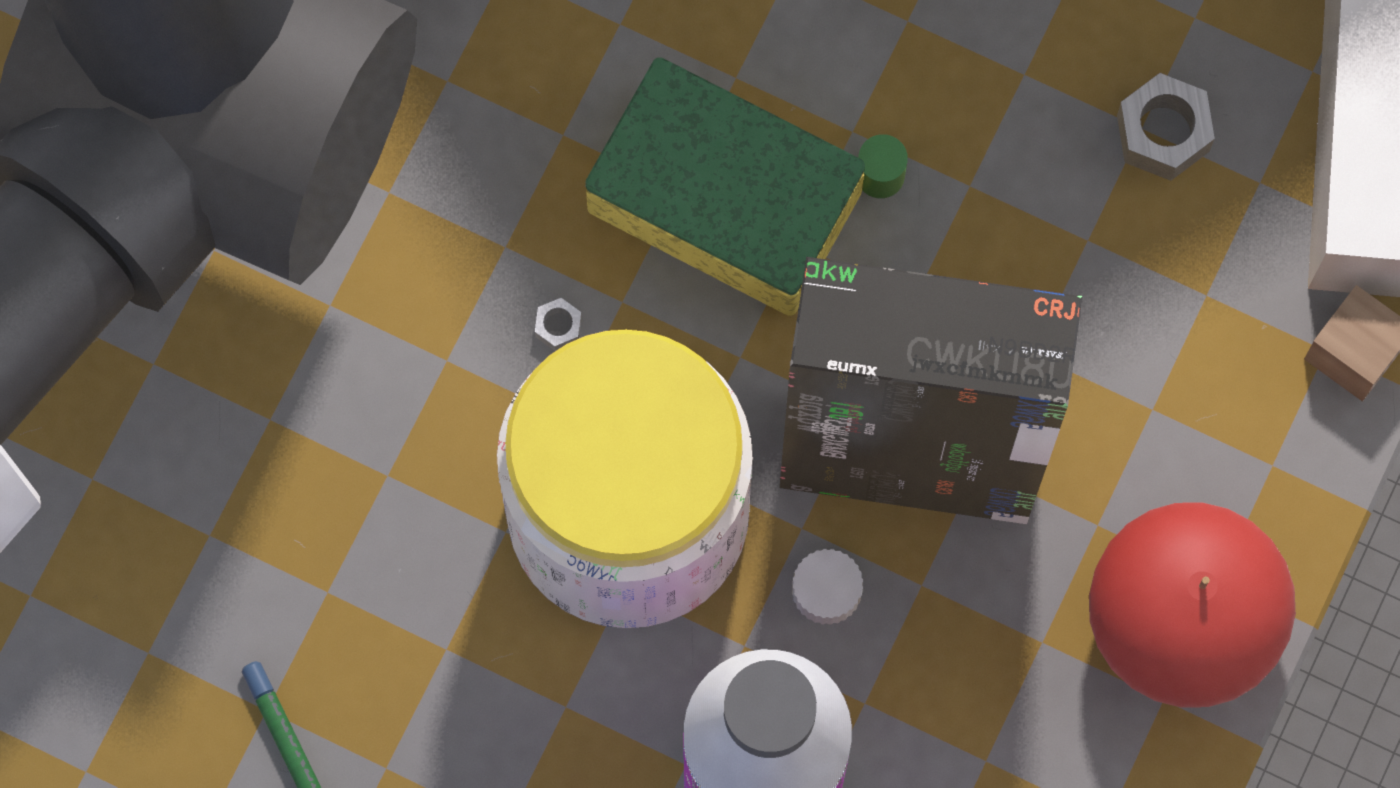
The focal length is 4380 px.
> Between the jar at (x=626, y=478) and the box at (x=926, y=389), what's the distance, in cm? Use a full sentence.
The actual distance between the jar at (x=626, y=478) and the box at (x=926, y=389) is close to 12 cm.
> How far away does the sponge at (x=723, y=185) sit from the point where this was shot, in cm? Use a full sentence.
In this image, the depth of the sponge at (x=723, y=185) is roughly 159 cm.
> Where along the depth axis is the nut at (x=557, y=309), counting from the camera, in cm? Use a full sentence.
The depth of the nut at (x=557, y=309) is 161 cm.
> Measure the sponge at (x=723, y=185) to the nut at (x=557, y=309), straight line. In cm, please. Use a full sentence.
The real-world distance between the sponge at (x=723, y=185) and the nut at (x=557, y=309) is approximately 8 cm.
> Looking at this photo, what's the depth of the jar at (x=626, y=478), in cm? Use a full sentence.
Relative to the camera, the jar at (x=626, y=478) sits at a depth of 149 cm.
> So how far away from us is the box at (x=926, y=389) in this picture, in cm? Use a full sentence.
The range from the camera to the box at (x=926, y=389) is 143 cm.
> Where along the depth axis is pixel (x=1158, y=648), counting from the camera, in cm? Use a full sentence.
Seen from the camera, pixel (x=1158, y=648) lies at a depth of 153 cm.
